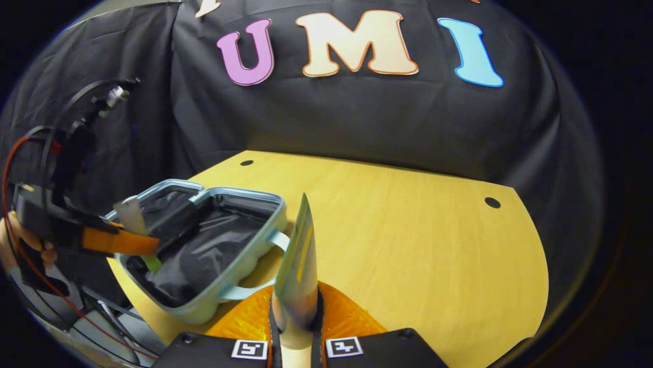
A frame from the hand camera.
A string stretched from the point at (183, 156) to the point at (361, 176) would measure nine hundred fifty-eight millimetres.
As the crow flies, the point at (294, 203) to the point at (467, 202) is four hundred ninety-nine millimetres.
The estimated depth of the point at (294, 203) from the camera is five hundred twenty-six millimetres.
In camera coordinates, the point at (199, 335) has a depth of fifty-three millimetres.
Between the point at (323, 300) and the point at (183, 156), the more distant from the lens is the point at (183, 156).
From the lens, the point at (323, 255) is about three hundred fifty-eight millimetres away.
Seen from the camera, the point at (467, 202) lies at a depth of four hundred ninety-seven millimetres.
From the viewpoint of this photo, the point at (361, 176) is six hundred thirty-one millimetres away.
